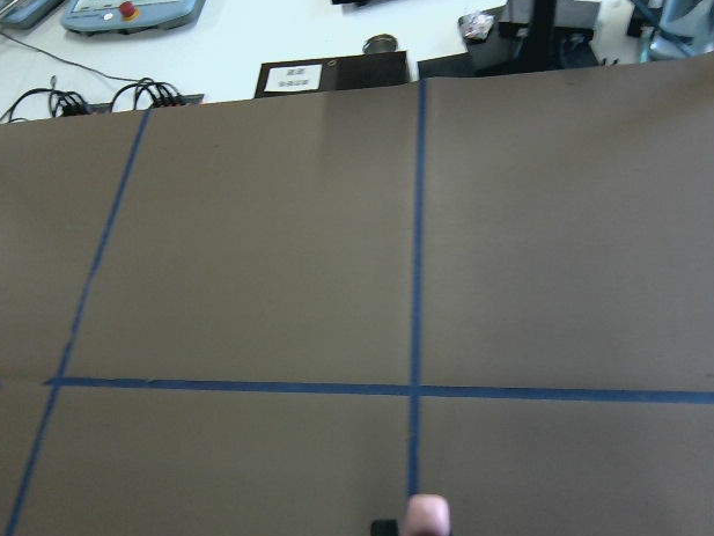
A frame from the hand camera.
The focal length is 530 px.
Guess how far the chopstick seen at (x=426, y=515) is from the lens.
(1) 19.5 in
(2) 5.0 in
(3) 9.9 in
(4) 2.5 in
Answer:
3
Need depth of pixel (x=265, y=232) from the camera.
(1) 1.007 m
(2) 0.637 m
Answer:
2
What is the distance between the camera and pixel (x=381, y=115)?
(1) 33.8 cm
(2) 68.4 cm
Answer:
2
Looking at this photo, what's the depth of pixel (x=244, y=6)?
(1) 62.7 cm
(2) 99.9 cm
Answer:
2
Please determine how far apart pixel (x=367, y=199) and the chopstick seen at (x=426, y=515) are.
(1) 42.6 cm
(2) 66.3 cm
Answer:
1
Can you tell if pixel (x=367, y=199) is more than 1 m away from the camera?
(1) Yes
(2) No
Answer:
2
